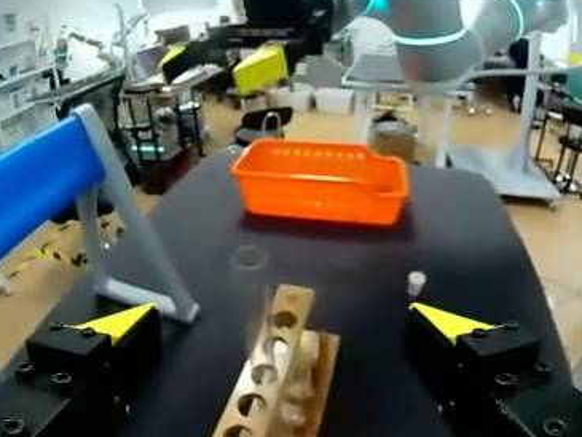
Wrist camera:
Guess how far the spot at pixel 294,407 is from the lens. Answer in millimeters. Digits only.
260
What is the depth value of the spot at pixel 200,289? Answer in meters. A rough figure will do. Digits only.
0.45
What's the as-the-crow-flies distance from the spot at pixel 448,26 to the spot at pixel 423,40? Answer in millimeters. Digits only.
39
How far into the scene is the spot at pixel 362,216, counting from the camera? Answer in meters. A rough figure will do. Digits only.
0.56
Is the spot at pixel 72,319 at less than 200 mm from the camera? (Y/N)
N
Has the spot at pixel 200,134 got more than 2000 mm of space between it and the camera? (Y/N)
Y
